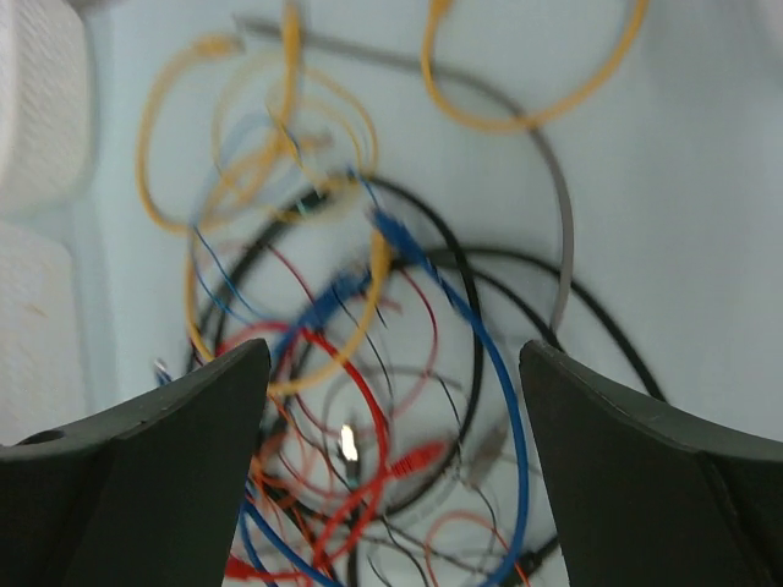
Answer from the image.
<question>Relative to where the hand is now, is the white perforated plastic basket at (44, 82) left or right? Tell me briefly.</question>
<answer>Looks like left.</answer>
<question>I need the approach-axis distance from the fingertips to the white perforated plastic basket at (44, 82). In centimeters, please. Round it. Tell me briefly.</question>
<answer>The white perforated plastic basket at (44, 82): 31 centimeters.</answer>
<question>How far left/right must the TCP travel to sit in line with the red plug at (425, 455) (centimeters)? Round it. Tell me briefly.</question>
<answer>Should be 2 centimeters right.</answer>
<question>If the end effector travels 8 centimeters straight along where it's pointed, does it stop short of the red plug at (425, 455)?</question>
<answer>no</answer>
